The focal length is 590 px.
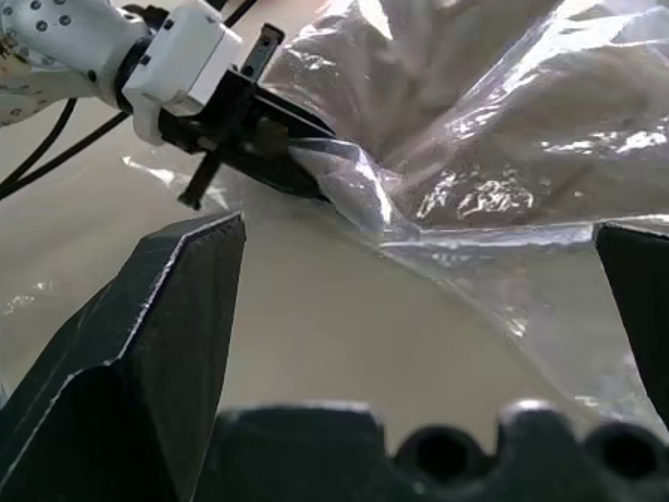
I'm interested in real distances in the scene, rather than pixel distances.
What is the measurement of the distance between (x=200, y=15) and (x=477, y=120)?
0.452 feet

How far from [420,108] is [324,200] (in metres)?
0.07

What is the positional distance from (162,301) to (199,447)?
2.1 cm

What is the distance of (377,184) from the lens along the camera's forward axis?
0.28m

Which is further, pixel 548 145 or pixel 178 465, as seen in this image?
pixel 548 145

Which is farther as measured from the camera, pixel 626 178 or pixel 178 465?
pixel 626 178

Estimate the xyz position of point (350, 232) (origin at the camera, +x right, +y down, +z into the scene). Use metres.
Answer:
(0.008, -0.009, 0.283)

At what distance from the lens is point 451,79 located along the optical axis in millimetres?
302

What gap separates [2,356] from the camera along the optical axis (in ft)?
1.01

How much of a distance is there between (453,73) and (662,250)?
0.24m

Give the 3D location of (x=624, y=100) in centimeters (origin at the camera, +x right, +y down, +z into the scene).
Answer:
(12.3, -6.3, 23.6)

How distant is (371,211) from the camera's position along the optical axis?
0.28m

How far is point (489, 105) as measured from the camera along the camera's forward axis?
0.26 meters

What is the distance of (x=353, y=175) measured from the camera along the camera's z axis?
28.0 cm

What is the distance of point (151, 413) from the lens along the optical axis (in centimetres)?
6.4

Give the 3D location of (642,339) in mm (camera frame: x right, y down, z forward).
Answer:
(47, 13, 87)

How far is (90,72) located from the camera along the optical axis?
11.73 inches

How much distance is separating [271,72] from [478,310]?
18.7cm

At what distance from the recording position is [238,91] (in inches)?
11.26

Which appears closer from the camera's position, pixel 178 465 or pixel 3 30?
pixel 178 465

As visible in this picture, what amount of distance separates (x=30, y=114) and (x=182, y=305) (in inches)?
12.09
